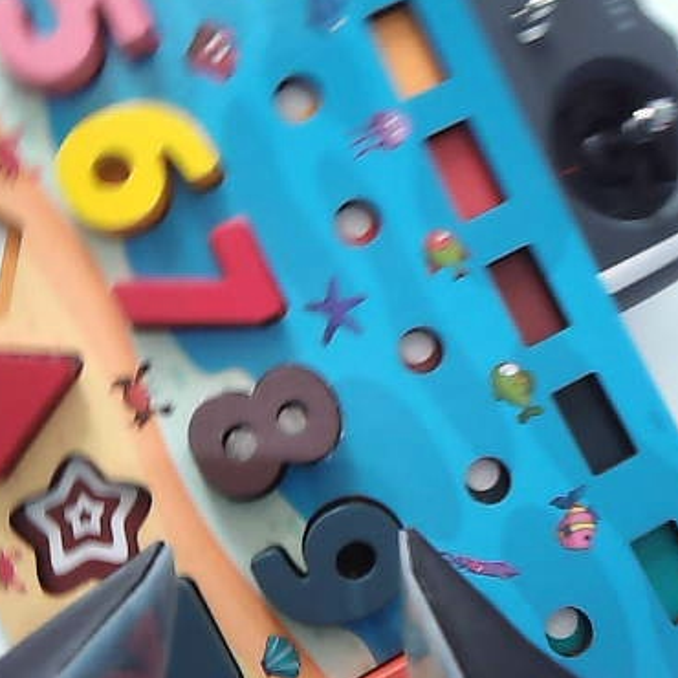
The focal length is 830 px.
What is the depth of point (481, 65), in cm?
22.9
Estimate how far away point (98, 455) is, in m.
0.217
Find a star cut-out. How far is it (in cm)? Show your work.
Location: (81, 524)
Edges: (36, 570), (124, 482)
Apparent size = √((124 - 36)² + (570 - 482)²) = 124 px
Actual size ≈ 3.1 cm
Depth = focal length · actual size / apparent size = 830 · 3.1 / 124 = 20.8 cm
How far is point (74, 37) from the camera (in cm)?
21.0
